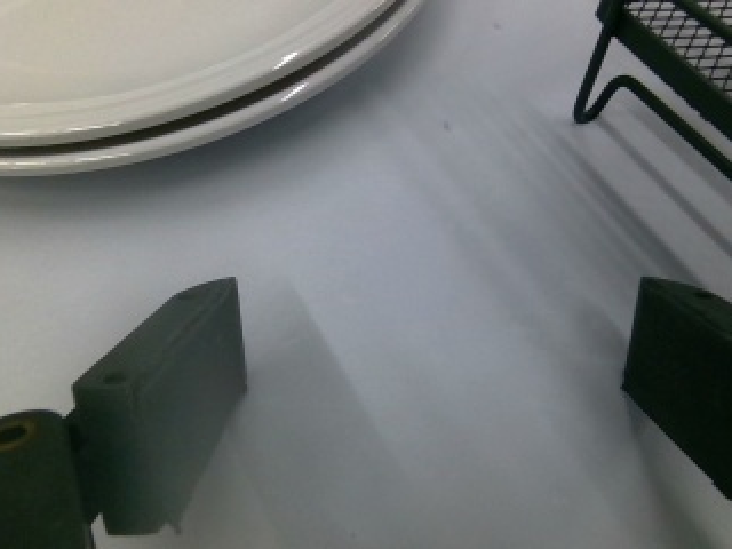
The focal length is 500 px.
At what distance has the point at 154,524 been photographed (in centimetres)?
6.3

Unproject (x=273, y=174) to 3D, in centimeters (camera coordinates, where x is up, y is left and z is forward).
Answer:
(2.6, 2.4, 13.0)

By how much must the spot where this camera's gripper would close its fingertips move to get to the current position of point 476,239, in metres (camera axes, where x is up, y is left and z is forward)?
(0.015, -0.012, 0.004)

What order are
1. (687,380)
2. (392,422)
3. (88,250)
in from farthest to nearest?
(88,250)
(392,422)
(687,380)

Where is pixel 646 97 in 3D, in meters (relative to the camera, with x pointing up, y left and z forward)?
(0.044, -0.070, 0.119)

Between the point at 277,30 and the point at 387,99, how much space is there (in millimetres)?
38

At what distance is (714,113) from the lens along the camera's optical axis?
0.092 meters

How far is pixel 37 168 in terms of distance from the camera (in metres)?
0.110

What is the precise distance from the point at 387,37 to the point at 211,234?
6.6cm

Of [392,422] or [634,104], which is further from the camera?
[634,104]

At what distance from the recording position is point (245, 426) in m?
0.100

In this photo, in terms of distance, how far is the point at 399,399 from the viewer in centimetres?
10.0

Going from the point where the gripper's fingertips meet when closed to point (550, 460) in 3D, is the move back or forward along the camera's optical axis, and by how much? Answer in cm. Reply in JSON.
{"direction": "back", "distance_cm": 2.0}

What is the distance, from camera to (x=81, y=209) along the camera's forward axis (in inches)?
5.10

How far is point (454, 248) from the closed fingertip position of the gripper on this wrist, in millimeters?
14

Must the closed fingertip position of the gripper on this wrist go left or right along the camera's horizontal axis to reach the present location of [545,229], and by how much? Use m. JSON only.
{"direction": "right", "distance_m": 0.028}

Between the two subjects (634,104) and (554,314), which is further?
(634,104)

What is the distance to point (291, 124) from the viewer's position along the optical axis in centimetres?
13.8

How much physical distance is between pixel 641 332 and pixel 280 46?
0.311 feet

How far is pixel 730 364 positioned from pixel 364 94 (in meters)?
0.111

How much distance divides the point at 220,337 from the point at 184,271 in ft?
0.149

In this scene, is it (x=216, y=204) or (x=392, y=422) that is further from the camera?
(x=216, y=204)

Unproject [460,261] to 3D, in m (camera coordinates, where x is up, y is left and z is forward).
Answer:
(0.003, -0.022, 0.114)

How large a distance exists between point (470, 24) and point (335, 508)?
0.141m

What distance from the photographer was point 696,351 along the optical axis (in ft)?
0.226

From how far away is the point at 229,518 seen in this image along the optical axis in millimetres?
93

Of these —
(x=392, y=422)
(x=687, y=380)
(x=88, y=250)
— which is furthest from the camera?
(x=88, y=250)
